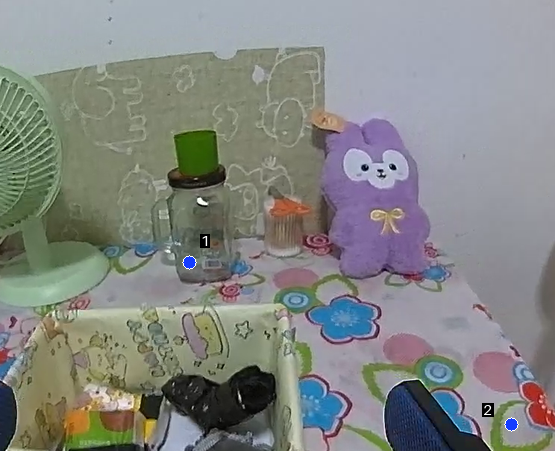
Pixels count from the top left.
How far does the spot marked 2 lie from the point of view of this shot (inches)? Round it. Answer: approx. 13 inches
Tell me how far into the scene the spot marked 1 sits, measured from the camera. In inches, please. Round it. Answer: approx. 22 inches
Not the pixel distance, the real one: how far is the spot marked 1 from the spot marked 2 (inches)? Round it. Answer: approx. 16 inches
